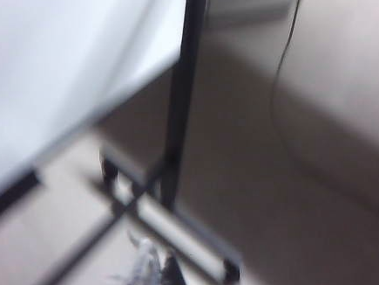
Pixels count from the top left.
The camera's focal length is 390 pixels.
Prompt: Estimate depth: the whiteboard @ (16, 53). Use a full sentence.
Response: The whiteboard @ (16, 53) lies at roughly 15.6 inches from the camera.

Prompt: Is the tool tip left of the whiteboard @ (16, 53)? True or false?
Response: false

